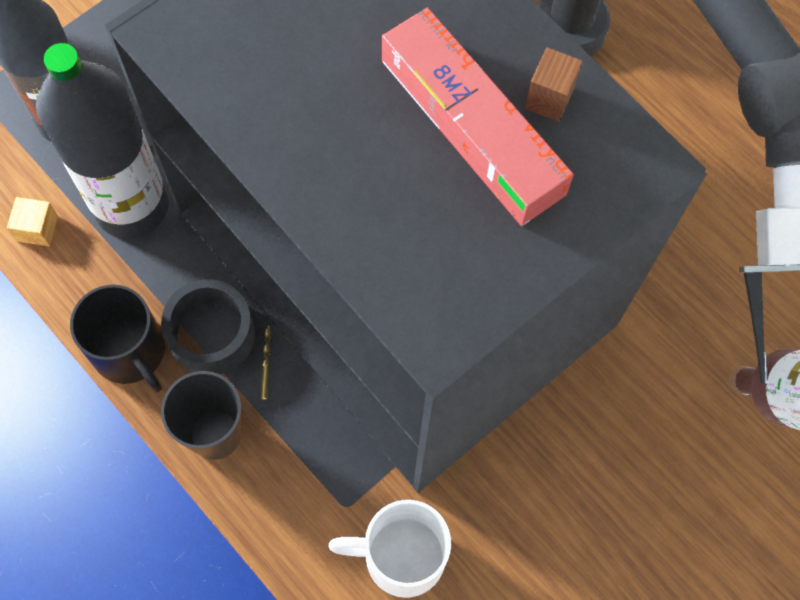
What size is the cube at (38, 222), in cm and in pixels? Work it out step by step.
Real size ≈ 4.9 cm
Endpoints: (10, 218), (55, 225)
Size in pixels = sqrt((55 - 10)^2 + (225 - 218)^2) = 46 px
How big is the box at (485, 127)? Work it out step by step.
Real size ≈ 19.3 cm
Endpoints: (399, 25), (551, 205)
Size in pixels = sqrt((551 - 399)^2 + (205 - 25)^2) = 236 px
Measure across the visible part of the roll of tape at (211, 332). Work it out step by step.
Real size ≈ 10.5 cm
Endpoints: (187, 284), (230, 370)
Size in pixels = sqrt((230 - 187)^2 + (370 - 284)^2) = 96 px
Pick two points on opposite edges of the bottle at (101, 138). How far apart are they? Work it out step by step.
Real size ≈ 8.5 cm
Endpoints: (63, 160), (137, 118)
Size in pixels = sqrt((137 - 63)^2 + (160 - 118)^2) = 85 px
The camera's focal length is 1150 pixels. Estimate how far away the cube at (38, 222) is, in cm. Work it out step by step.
Distance from the camera = focal length * real size / size in pixels = 1150 * 4.9 / 46 = 122.5 cm
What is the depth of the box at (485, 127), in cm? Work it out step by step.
Distance from the camera = focal length * real size / size in pixels = 1150 * 19.3 / 236 = 94.0 cm
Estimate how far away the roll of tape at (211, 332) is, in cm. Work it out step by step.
Distance from the camera = focal length * real size / size in pixels = 1150 * 10.5 / 96 = 125.8 cm
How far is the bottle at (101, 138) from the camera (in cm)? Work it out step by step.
Distance from the camera = focal length * real size / size in pixels = 1150 * 8.5 / 85 = 115.0 cm
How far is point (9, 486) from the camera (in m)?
2.133
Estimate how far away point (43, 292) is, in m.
1.290
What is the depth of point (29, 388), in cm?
219.9
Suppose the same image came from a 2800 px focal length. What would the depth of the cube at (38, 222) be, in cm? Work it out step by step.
Distance from the camera = focal length * real size / size in pixels = 2800 * 4.9 / 46 = 298.3 cm
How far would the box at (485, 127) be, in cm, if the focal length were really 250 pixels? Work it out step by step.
Distance from the camera = focal length * real size / size in pixels = 250 * 19.3 / 236 = 20.4 cm
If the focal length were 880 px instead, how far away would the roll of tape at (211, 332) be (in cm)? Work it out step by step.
Distance from the camera = focal length * real size / size in pixels = 880 * 10.5 / 96 = 96.2 cm
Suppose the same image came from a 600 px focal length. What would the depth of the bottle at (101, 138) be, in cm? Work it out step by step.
Distance from the camera = focal length * real size / size in pixels = 600 * 8.5 / 85 = 60.0 cm
